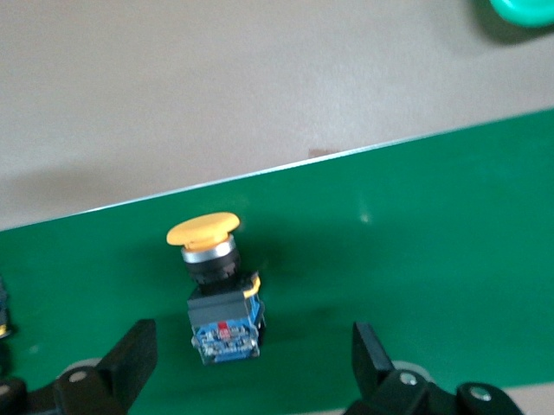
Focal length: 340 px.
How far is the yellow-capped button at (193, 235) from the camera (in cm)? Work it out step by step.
Physical size ≈ 4.0 cm
Edges: (167, 242), (239, 224)
Size in the image = √((239 − 167)² + (242 − 224)²) = 74 px
Depth = focal length × physical size / size in the image = 340 × 4.0 / 74 = 18.4 cm
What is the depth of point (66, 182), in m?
0.284
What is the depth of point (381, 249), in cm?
18.8
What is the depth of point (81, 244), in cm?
20.7
